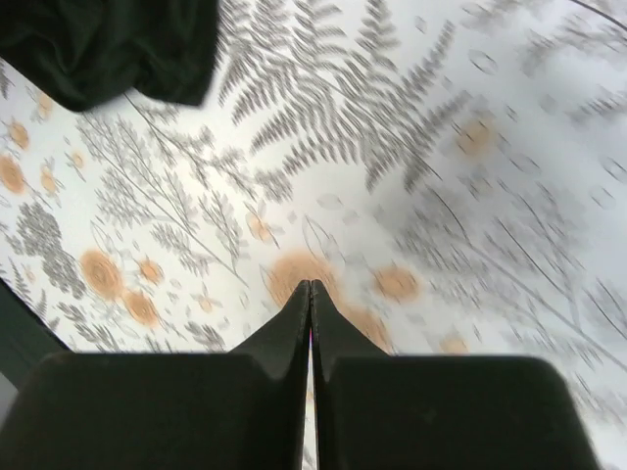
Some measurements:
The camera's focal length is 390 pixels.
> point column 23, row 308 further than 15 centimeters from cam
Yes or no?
yes
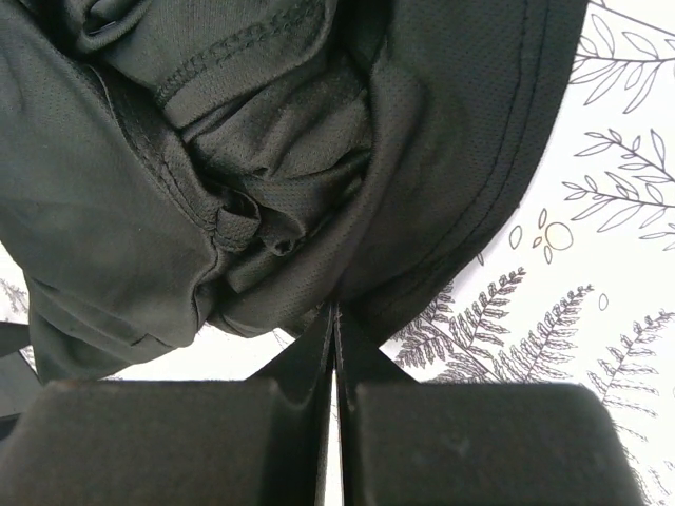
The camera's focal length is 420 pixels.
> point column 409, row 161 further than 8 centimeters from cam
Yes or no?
yes
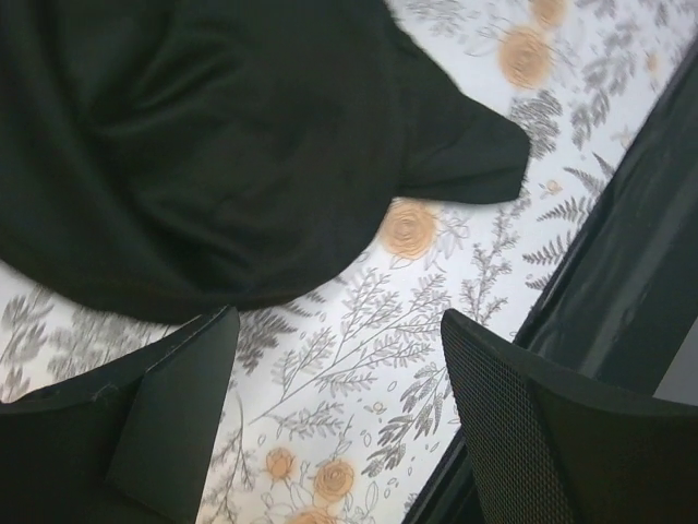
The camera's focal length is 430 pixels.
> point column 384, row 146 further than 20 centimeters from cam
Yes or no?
yes
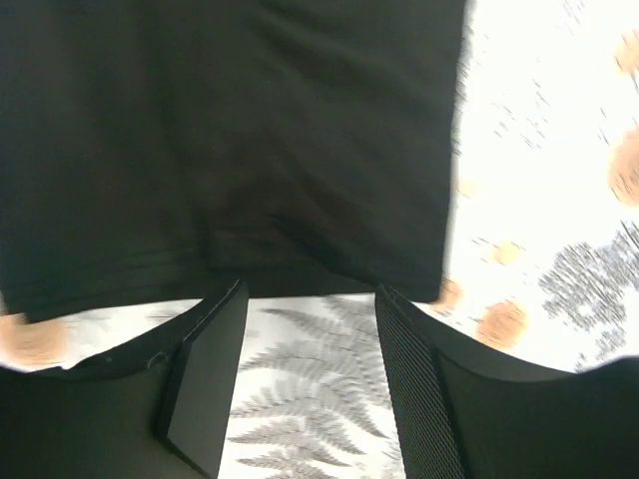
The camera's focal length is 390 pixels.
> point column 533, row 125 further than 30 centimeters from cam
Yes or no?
no
